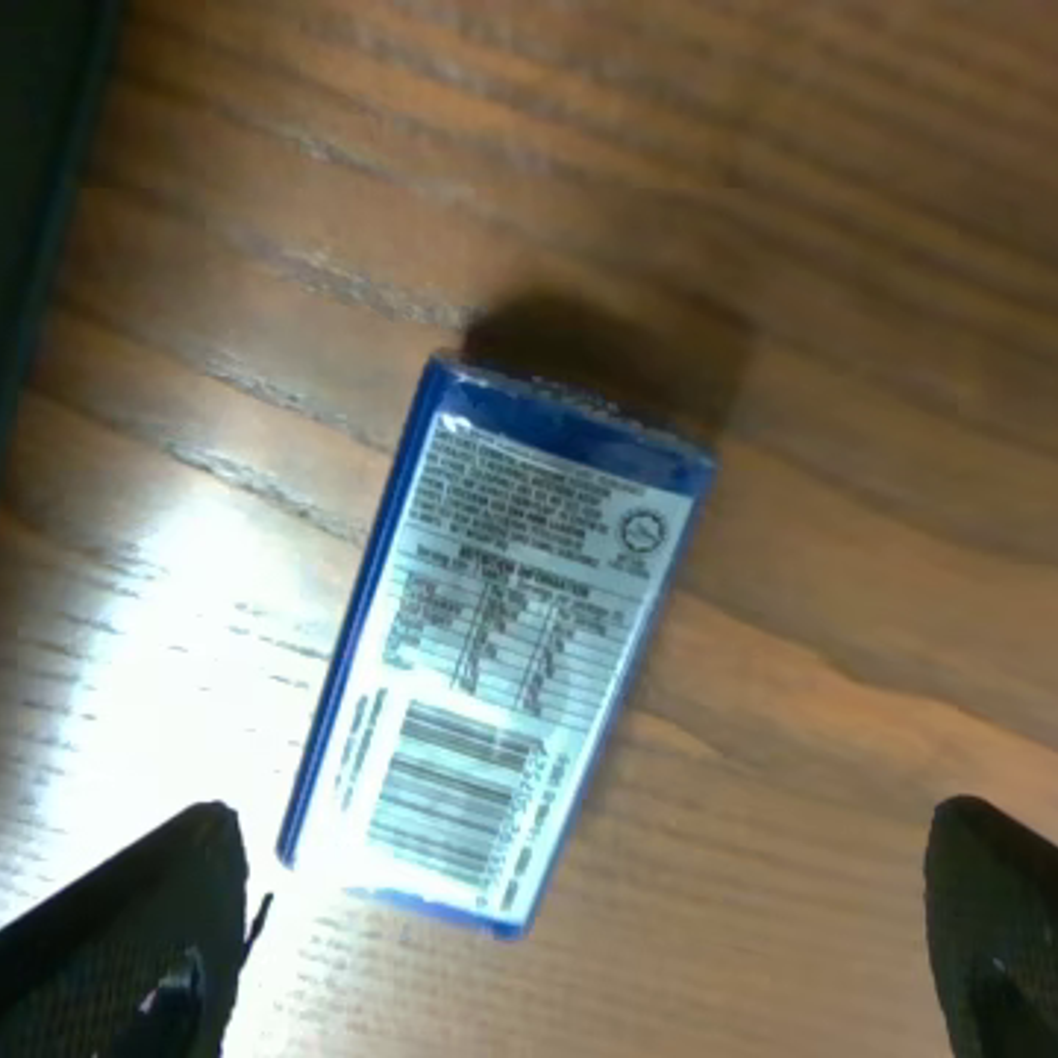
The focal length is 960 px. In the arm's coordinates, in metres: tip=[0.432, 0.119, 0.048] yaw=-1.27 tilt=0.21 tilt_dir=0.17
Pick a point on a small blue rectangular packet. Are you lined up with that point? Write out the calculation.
Small blue rectangular packet: pixel (498, 662)
Where the gripper would land: (566, 730)
Gap right in the image ≈ -0.008 m
Gap up in the image ≈ 0.010 m
Image right, in the arm's axes = (cos(yaw), sin(yaw)) = (cos(-1.27), sin(-1.27)) = (0.296, -0.955)
Image up, in the arm's axes = (-sin(yaw), cos(yaw)) = (0.955, 0.296)
Move = gap right × image right + gap up × image up = -0.008 × (0.296, -0.955) + 0.010 × (0.955, 0.296) = (0.007, 0.011) m
Target = tip + move = (0.432, 0.119) + (0.007, 0.011) = (0.439, 0.130) m
Distance to move = √(0.007² + 0.011²) = 0.013 m
Lined up (within 0.02 m)? 0.013 < 0.02, so yes
